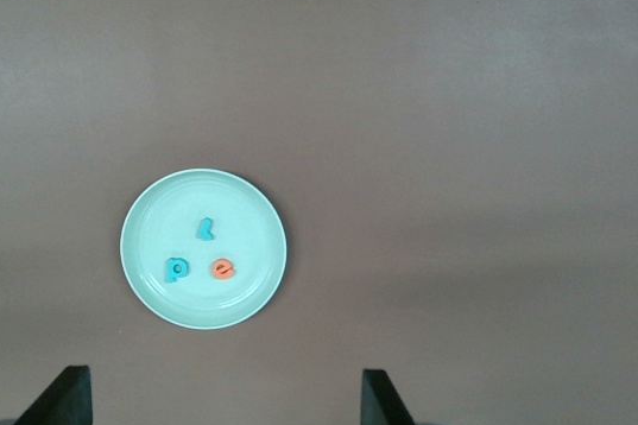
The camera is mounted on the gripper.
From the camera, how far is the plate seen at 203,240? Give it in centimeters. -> 56.8
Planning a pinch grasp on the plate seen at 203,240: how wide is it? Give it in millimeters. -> 199
